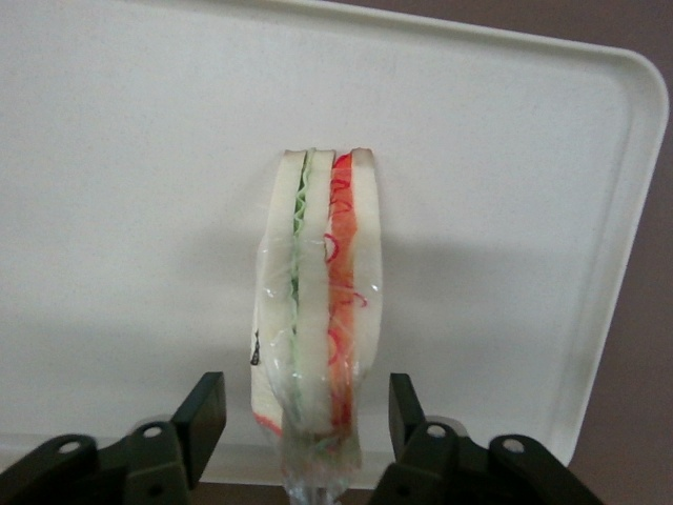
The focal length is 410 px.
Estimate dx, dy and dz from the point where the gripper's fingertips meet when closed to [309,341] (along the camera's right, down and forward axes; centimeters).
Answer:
(0.1, -2.1, -1.0)

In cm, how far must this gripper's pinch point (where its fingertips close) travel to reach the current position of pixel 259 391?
2.2

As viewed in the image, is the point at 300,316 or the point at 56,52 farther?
the point at 56,52

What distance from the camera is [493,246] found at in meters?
0.231

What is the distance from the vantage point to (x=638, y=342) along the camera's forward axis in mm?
251

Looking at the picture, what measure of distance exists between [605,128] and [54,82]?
0.933ft

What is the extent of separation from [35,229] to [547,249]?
0.918ft

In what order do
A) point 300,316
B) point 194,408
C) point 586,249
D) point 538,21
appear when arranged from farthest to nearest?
point 586,249 → point 538,21 → point 300,316 → point 194,408

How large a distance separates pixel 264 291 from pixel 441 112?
0.133 m

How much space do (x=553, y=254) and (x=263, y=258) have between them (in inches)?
6.63

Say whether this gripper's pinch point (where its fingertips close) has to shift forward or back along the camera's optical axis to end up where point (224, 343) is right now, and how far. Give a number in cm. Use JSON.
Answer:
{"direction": "forward", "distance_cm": 7.1}

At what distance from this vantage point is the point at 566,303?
9.50 inches

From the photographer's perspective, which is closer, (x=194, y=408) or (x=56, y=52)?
(x=194, y=408)

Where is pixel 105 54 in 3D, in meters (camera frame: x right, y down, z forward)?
(-0.113, -0.099, 0.197)

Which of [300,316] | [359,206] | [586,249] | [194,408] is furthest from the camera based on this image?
[586,249]

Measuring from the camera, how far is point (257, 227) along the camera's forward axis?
22.0 centimetres

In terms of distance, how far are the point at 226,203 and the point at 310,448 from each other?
0.129m

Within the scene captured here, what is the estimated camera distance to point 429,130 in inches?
8.45

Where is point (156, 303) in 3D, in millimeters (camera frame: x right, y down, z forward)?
(-102, 25, 227)

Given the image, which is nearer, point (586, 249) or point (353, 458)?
point (353, 458)

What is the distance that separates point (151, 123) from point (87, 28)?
50 mm

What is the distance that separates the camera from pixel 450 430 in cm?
11.3

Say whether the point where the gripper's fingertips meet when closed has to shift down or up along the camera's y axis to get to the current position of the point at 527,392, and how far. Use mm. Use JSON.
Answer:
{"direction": "down", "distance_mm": 32}

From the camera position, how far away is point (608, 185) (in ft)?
0.744

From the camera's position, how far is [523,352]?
248 millimetres

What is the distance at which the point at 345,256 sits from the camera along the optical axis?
0.164m

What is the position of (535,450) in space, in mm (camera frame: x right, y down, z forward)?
(49, 48, 102)
